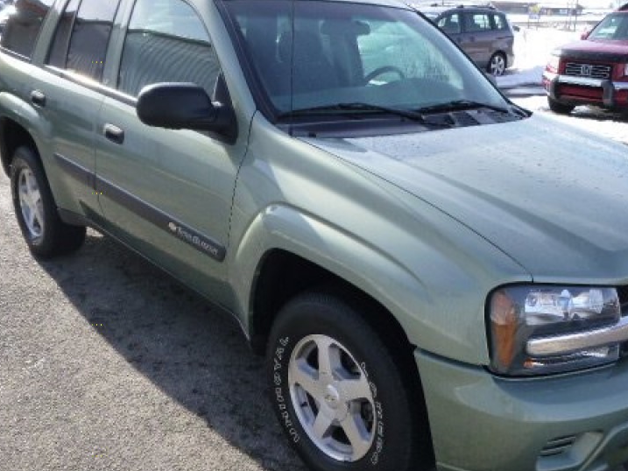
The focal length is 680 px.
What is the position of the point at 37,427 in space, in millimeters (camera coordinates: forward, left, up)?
(2904, 1138, -793)

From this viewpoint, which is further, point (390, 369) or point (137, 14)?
point (137, 14)

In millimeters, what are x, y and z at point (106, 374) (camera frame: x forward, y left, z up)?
(3321, 985, -661)

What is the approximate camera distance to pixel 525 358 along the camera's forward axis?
1.91 metres

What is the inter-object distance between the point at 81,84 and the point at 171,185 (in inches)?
45.0

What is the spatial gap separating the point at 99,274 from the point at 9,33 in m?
1.89

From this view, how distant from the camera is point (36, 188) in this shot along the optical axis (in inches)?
178

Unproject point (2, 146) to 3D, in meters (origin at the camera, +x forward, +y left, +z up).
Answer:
(4.81, 2.13, 0.61)

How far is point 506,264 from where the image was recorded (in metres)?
1.91

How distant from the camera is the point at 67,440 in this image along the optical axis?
9.28 feet

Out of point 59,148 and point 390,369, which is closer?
point 390,369

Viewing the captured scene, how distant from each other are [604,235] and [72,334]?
2.77 m

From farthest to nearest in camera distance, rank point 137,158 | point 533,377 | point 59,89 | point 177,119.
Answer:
point 59,89 → point 137,158 → point 177,119 → point 533,377

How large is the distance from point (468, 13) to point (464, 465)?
16206mm

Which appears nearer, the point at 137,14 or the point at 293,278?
the point at 293,278

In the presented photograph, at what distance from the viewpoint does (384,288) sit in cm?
206

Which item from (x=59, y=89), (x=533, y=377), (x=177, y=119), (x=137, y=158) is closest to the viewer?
(x=533, y=377)

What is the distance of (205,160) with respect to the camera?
2843mm

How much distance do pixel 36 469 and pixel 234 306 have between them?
944 millimetres

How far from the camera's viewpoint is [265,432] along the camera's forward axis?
2.89 meters

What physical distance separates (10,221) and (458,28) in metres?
13.4

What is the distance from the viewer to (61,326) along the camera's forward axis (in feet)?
12.4

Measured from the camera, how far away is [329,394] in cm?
243
